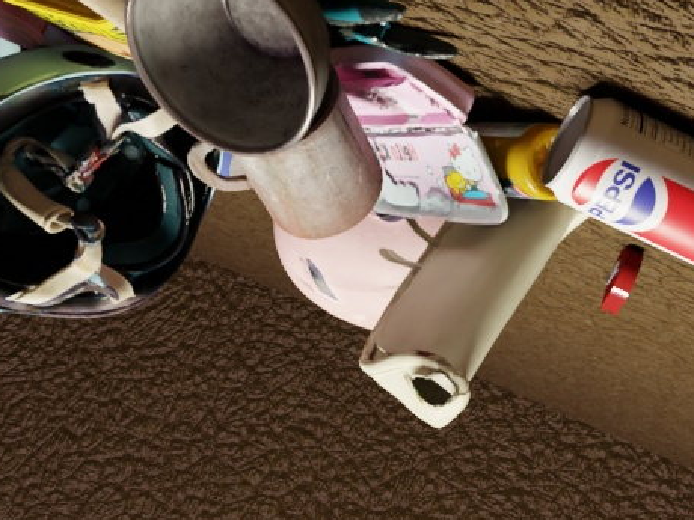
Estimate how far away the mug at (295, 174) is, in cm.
96.3
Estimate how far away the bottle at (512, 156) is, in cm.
101.4
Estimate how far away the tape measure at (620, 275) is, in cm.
118.9
